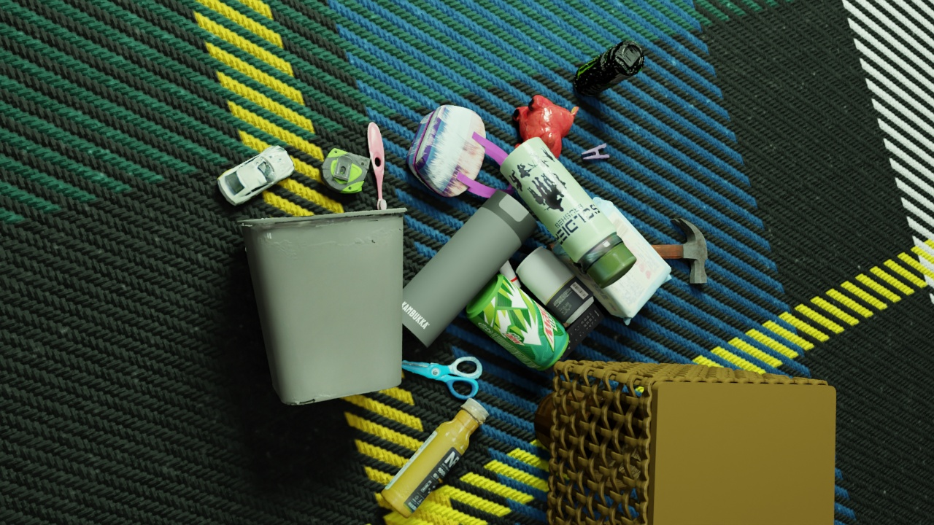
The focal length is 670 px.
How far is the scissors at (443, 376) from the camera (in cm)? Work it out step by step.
Edge pixels: (402, 368), (481, 363)
Real size parallel to the image plane ≈ 11.7 cm
Size in the image = √((481 − 402)² + (368 − 363)²) = 79 px
Depth = focal length × real size / size in the image = 670 × 11.7 / 79 = 99.2 cm
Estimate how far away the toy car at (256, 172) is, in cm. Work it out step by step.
Edge pixels: (222, 194), (289, 155)
Real size parallel to the image plane ≈ 10.4 cm
Size in the image = √((289 − 222)² + (194 − 155)²) = 78 px
Depth = focal length × real size / size in the image = 670 × 10.4 / 78 = 89.3 cm
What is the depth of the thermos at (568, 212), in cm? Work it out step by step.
Edge pixels: (515, 149), (621, 278)
Real size parallel to the image plane ≈ 23.8 cm
Size in the image = √((621 − 515)² + (278 − 149)²) = 167 px
Depth = focal length × real size / size in the image = 670 × 23.8 / 167 = 95.5 cm
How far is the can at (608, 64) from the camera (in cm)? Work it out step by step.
Edge pixels: (574, 90), (642, 50)
Real size parallel to the image plane ≈ 12.2 cm
Size in the image = √((642 − 574)² + (90 − 50)²) = 79 px
Depth = focal length × real size / size in the image = 670 × 12.2 / 79 = 103.5 cm
